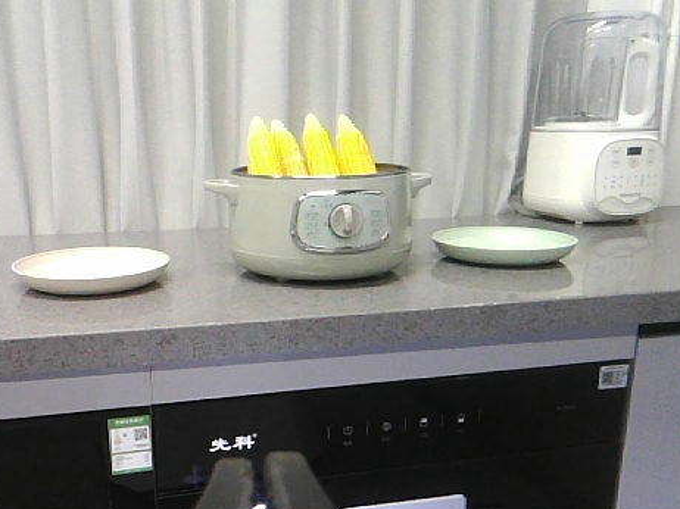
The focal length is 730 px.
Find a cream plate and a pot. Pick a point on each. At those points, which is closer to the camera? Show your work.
Cream plate: pixel (454, 246), depth ≈ 100.7 cm
Pot: pixel (296, 227), depth ≈ 85.8 cm
Compare the depths: 85.8 < 100.7
Answer: pot
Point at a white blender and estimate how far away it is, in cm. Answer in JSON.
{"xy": [593, 168], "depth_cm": 126.8}
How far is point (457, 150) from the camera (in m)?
1.42
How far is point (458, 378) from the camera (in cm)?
84.5
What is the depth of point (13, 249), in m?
1.16
